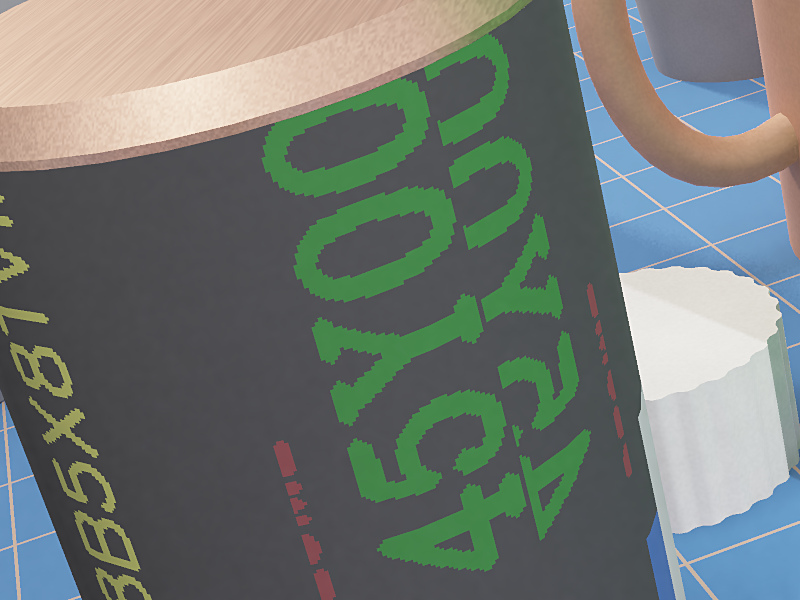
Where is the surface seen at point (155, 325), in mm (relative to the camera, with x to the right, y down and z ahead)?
(-24, 2, 160)

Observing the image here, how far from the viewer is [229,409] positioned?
6.44 inches

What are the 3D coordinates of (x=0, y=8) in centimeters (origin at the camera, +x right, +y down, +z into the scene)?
(-8.6, -6.2, 35.6)

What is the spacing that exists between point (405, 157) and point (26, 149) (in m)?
0.04

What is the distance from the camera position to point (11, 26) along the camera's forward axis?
193mm

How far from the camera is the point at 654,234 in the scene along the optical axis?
0.37 meters

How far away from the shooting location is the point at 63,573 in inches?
11.69

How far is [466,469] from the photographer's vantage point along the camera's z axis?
0.559 ft

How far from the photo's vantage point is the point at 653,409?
25.3cm

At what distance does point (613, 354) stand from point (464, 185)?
1.36 inches

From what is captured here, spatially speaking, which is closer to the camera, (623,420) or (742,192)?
(623,420)

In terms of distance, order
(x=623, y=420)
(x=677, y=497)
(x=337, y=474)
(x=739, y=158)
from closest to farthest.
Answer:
1. (x=337, y=474)
2. (x=623, y=420)
3. (x=677, y=497)
4. (x=739, y=158)

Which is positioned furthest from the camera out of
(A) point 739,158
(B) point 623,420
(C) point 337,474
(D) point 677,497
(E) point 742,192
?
(E) point 742,192

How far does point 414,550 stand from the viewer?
0.563 feet

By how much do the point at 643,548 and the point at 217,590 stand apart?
5.1 cm

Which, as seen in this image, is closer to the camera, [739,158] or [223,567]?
[223,567]

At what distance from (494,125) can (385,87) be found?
1.4 centimetres

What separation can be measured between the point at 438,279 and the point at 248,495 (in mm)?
29

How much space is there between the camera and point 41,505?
1.056 feet

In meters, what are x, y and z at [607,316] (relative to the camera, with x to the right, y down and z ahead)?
(0.023, 0.002, 0.185)

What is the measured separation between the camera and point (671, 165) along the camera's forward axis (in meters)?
0.32
